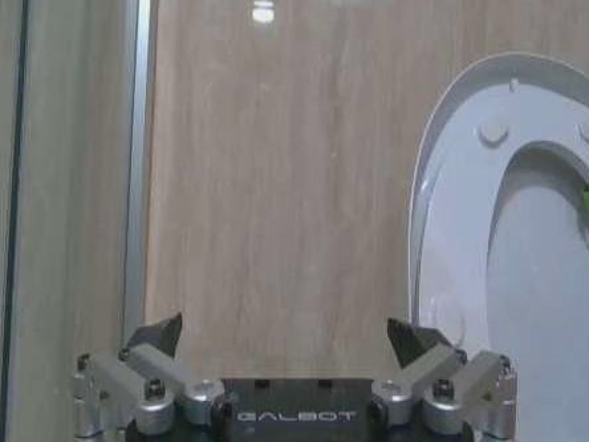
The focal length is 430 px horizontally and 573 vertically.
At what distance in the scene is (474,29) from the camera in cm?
87.7

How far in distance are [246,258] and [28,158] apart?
444 millimetres

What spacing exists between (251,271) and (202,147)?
20.5cm

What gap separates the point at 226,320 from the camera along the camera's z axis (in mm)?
825

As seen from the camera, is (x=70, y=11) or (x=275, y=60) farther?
(x=275, y=60)

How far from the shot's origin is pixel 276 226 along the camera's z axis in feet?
2.76

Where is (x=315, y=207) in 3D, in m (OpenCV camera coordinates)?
(0.037, -0.021, 0.848)

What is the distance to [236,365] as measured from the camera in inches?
32.31

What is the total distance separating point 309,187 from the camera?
0.85 m

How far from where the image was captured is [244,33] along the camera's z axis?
0.84 meters

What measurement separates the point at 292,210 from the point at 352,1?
33.6 cm

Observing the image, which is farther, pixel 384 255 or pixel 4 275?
pixel 384 255

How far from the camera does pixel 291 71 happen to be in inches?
33.29

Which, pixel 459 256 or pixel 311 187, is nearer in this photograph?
pixel 459 256

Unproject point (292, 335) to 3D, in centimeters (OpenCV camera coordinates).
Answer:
(-0.7, 16.2, 83.3)

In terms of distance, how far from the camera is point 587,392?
57.0 cm

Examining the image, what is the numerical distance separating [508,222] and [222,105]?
522 millimetres

